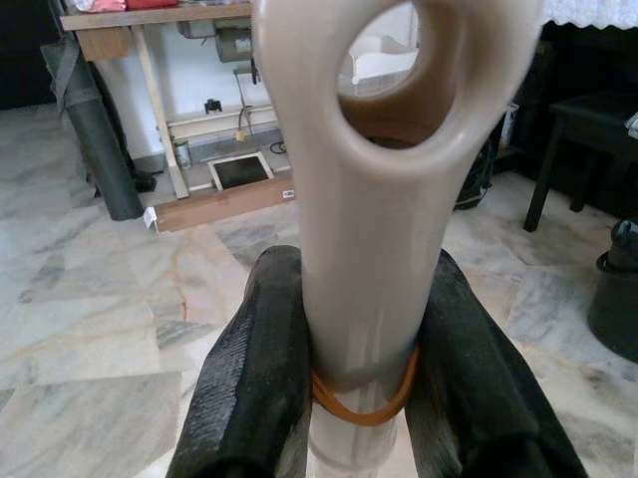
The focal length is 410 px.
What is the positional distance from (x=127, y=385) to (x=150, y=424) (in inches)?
5.21

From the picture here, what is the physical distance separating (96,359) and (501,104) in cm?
119.7

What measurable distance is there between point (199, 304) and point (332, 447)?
1.17 meters

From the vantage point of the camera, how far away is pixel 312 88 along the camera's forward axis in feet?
0.21

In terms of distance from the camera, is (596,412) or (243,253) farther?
(243,253)

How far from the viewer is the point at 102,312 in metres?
1.18

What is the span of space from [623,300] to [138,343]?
1.19 metres

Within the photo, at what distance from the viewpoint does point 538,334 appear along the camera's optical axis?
1.05 m

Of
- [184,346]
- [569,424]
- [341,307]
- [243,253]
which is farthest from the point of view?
[243,253]

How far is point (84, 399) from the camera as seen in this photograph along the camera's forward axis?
0.95m

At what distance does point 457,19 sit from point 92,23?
1.46 meters

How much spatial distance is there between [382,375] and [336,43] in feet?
0.18

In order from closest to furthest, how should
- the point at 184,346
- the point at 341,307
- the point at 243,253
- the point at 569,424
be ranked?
the point at 341,307
the point at 569,424
the point at 184,346
the point at 243,253

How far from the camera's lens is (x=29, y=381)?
99.6 cm

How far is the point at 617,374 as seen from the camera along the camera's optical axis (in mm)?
944

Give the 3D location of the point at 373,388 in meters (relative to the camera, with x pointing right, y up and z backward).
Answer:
(0.009, -0.027, -0.071)

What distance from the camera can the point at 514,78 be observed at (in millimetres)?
69

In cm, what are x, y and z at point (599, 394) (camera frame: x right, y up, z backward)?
(61.8, -35.3, -90.4)

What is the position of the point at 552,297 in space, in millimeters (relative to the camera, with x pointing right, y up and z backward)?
(657, -172, -1157)

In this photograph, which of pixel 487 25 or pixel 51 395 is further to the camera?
pixel 51 395

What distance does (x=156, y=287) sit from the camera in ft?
4.13

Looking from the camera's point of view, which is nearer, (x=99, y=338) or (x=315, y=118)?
(x=315, y=118)

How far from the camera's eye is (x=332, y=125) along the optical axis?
0.07 metres
